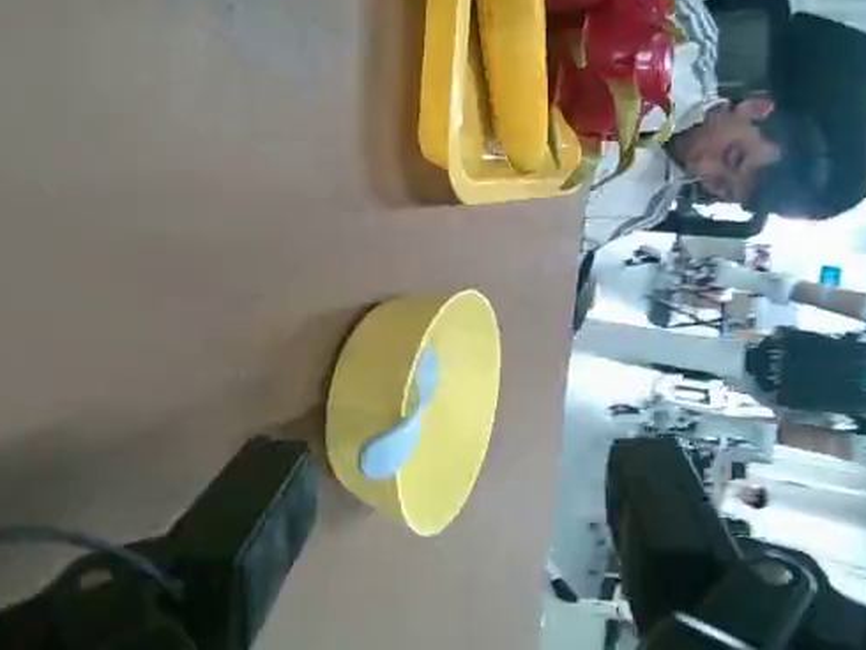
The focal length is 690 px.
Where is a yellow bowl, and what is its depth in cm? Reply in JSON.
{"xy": [425, 495], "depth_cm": 34.2}
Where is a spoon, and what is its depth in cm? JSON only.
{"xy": [386, 451], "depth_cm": 26.2}
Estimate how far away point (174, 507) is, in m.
0.23
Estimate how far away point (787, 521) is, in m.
6.23
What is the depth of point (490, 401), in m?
0.39
